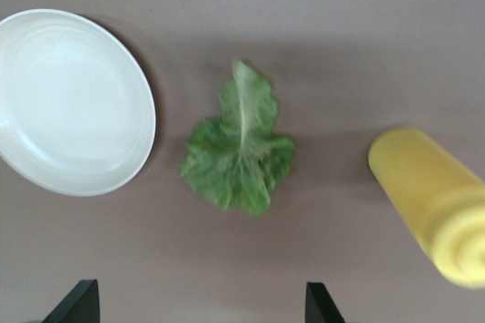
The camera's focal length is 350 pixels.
Q1. To push the mustard bottle at (440, 207) away from the lettuce leaf, should I put my hand on the right or left side of the mustard bottle at (440, 207), as seen from the camera?
A1. left

Q2. Reading the photo row by row from the top, which of the lettuce leaf or the mustard bottle at (440, 207) would you reach first?
A2. the lettuce leaf

Q3. With the camera looking straight north, which compass direction, west or east, leads from the mustard bottle at (440, 207) toward the lettuce leaf?
A3. west

Q4. Suppose a lens blur is added that grows stronger with distance from the camera. Which of the mustard bottle at (440, 207) or the lettuce leaf would be more blurred?
A4. the lettuce leaf

Q5. If this were one lens of a stereo pair, which would show the smaller disparity between left and right images: the lettuce leaf or the mustard bottle at (440, 207)?
A5. the lettuce leaf

Q6. If this image loads line by line from the bottom up, which of the lettuce leaf or the mustard bottle at (440, 207) appears on screen first?
A6. the mustard bottle

